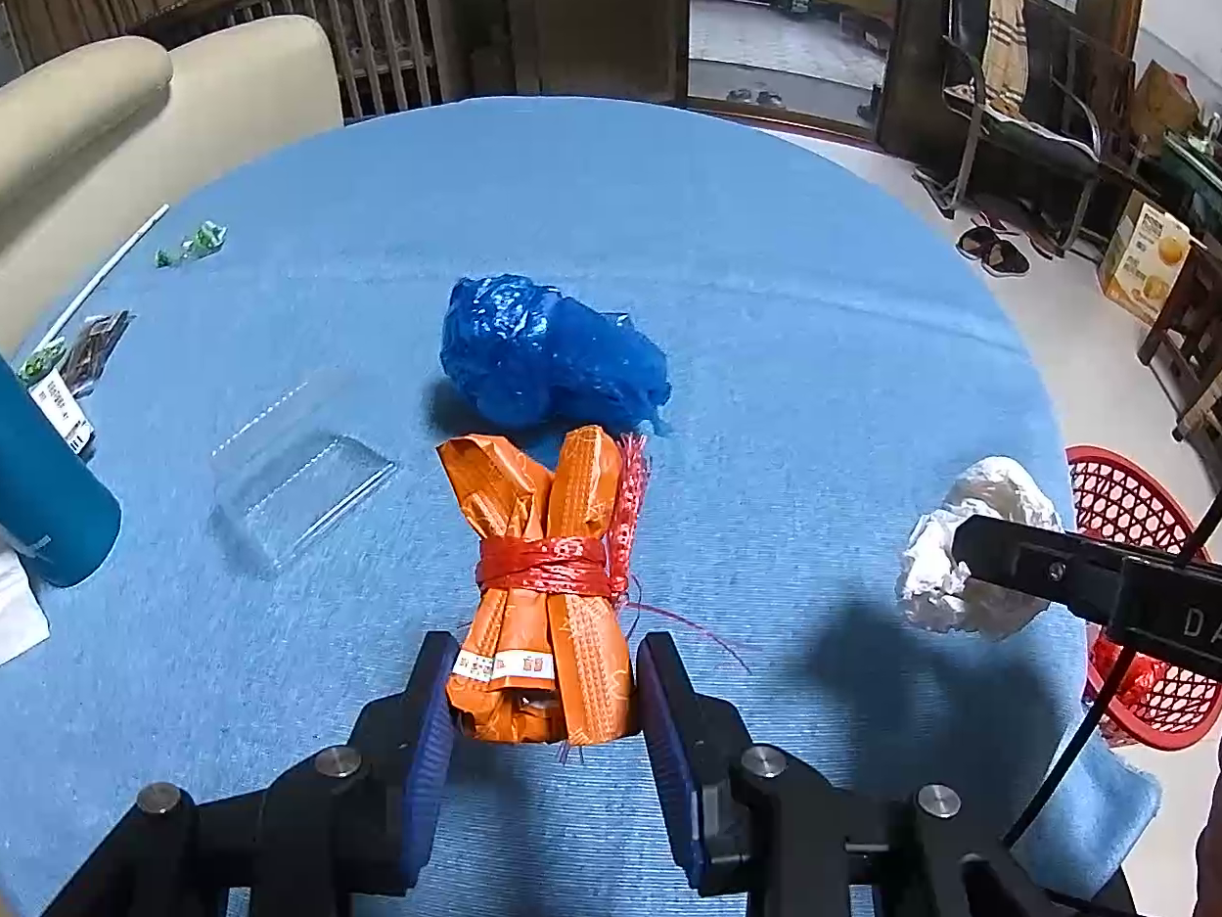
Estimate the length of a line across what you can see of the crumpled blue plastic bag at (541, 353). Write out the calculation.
Actual span: about 9.6 cm
Edges: (439, 353), (665, 355)
Apparent span = sqrt((665 - 439)^2 + (355 - 353)^2) = 226 px
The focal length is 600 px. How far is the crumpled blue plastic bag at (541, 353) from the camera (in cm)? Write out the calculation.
Distance = focal length * actual span / apparent span = 600 * 9.6 / 226 = 25.5 cm
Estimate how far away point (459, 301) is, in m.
0.246
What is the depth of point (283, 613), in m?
0.230
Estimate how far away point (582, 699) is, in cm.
10.6
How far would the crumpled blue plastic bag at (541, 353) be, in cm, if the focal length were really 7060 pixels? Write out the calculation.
Distance = focal length * actual span / apparent span = 7060 * 9.6 / 226 = 299.9 cm
